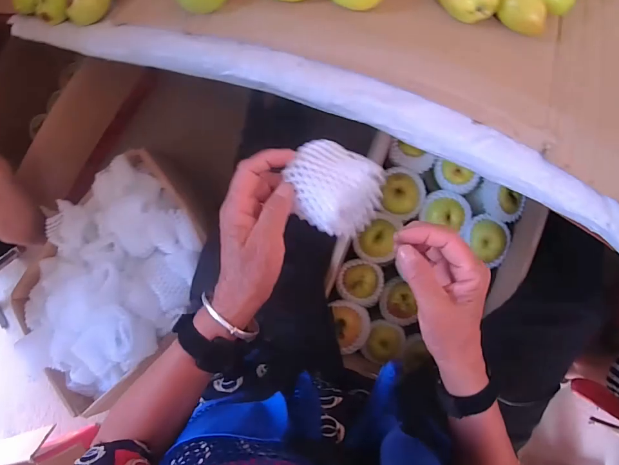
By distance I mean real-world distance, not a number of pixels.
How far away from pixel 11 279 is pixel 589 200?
127.3 cm

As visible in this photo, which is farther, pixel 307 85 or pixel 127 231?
pixel 127 231

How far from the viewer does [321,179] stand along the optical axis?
316mm

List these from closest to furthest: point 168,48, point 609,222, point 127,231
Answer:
point 609,222 → point 168,48 → point 127,231

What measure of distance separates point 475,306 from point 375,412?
0.450 feet

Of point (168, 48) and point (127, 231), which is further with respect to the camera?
point (127, 231)

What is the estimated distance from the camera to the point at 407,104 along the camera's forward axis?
0.38 meters

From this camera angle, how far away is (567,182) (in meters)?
0.35

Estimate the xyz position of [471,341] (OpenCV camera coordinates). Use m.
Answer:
(0.128, 0.083, 0.284)

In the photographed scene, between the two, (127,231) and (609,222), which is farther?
(127,231)

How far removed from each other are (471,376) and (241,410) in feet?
0.65

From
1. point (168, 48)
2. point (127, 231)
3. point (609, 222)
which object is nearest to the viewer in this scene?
point (609, 222)

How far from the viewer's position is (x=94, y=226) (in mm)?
564

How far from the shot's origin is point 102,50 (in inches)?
16.61

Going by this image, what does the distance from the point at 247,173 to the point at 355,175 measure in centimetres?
8.8

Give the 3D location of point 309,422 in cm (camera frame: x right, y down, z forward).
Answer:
(0.2, 17.0, 32.8)

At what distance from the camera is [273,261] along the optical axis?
0.30 m

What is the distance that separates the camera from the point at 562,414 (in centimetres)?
71.3

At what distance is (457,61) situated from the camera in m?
0.37

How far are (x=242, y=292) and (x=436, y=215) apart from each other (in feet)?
1.38

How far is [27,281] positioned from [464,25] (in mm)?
793

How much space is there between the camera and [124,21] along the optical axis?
1.371ft

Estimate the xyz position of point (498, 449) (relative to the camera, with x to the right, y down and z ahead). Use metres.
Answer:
(0.174, 0.191, 0.288)
